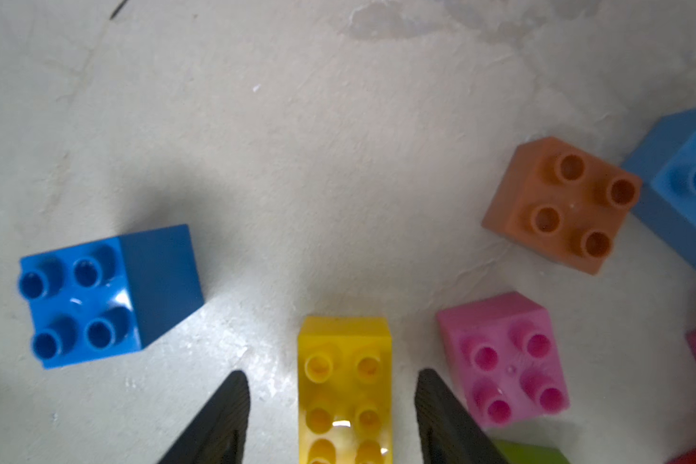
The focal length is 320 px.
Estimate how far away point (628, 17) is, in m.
0.12
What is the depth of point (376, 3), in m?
0.12
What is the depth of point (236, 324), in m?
0.13
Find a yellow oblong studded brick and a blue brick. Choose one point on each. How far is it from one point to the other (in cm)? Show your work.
Yellow oblong studded brick: pixel (345, 346), depth ≈ 10.8 cm
Blue brick: pixel (107, 293), depth ≈ 9.4 cm
Offset in the image plane ≈ 7.3 cm
Depth offset = 10.8 - 9.4 = 1.4 cm
Total distance = sqrt(offset in the image plane^2 + depth offset^2) = sqrt(7.3^2 + 1.4^2) = 7.4 cm
